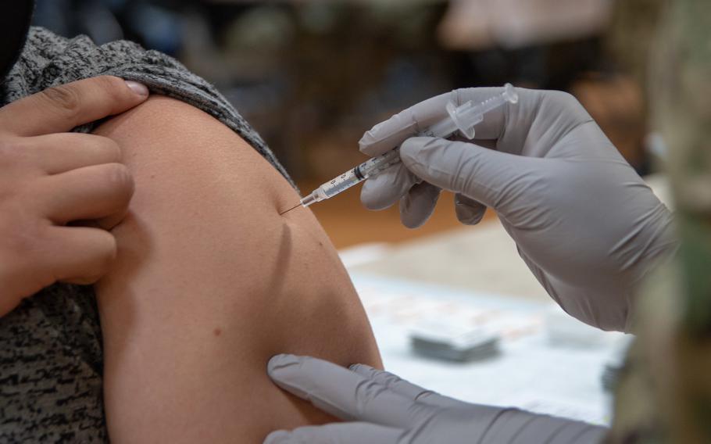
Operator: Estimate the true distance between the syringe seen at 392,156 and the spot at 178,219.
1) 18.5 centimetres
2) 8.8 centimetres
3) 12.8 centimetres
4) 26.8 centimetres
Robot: 3
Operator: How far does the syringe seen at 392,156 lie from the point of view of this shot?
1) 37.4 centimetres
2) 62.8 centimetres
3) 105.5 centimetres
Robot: 2
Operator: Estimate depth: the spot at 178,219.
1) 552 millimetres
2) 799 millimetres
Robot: 1
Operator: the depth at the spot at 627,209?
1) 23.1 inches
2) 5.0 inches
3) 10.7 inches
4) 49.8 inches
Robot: 1
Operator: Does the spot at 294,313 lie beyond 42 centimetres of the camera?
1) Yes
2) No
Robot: 1
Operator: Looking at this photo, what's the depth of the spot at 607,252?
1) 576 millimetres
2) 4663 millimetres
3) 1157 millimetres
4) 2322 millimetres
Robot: 1
